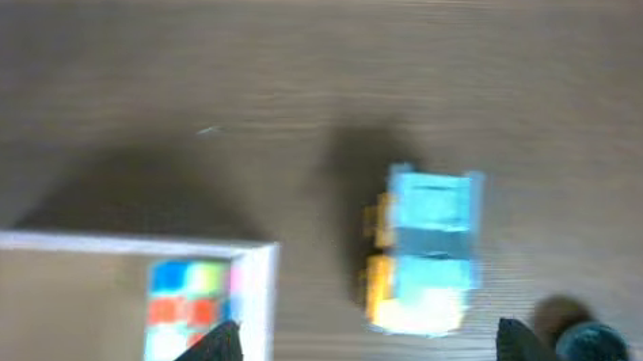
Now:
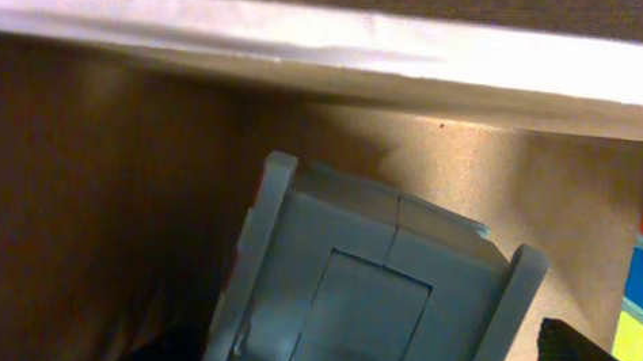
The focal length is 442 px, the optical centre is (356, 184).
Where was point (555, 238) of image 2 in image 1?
[130, 286]
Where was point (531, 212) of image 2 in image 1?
[119, 275]
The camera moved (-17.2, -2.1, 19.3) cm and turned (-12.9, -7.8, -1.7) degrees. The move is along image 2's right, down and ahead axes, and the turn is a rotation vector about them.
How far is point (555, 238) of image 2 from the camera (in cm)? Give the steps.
Match in image 1: (130, 286)
Lens distortion: small
With the camera's turn undone = (130, 286) rotated by (12.9, 7.8, 1.7) degrees = (204, 176)
Parallax in x = 204 - 555 = -351 px
Pixels from centre = 204 - 356 = -152 px
Depth = (focal length * move right - pixels from centre * move ahead) / parallax = (442 * (-17.2) - (-152) * 19.3) / (-351) = (-7602.4 - (-2933.6)) / (-351) = -4668.8 / (-351) = 13.3 cm
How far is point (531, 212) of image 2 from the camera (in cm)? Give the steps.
Match in image 1: (119, 275)
Lens distortion: small
With the camera's turn undone = (119, 275) rotated by (12.9, 7.8, 1.7) degrees = (194, 166)
Parallax in x = 194 - 531 = -337 px
Pixels from centre = 194 - 356 = -162 px
Depth = (focal length * move right - pixels from centre * move ahead) / parallax = (442 * (-17.2) - (-162) * 19.3) / (-337) = (-7602.4 - (-3126.6)) / (-337) = -4475.8 / (-337) = 13.3 cm
